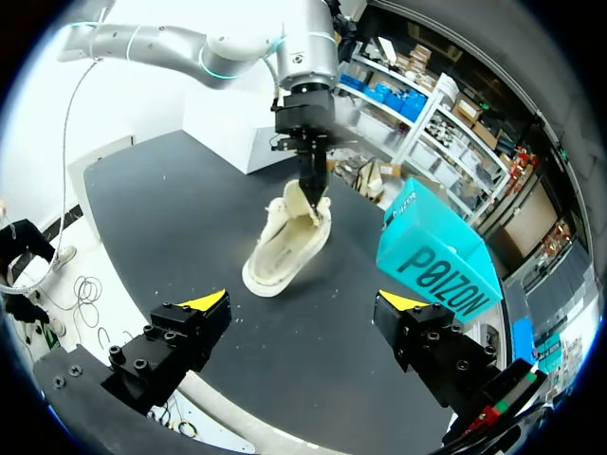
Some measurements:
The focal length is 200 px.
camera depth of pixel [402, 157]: 195 cm
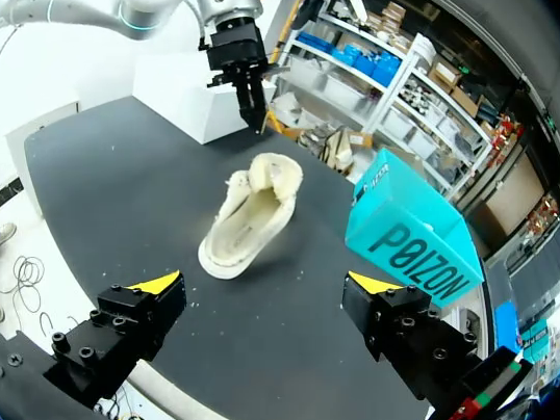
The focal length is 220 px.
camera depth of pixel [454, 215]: 57 cm
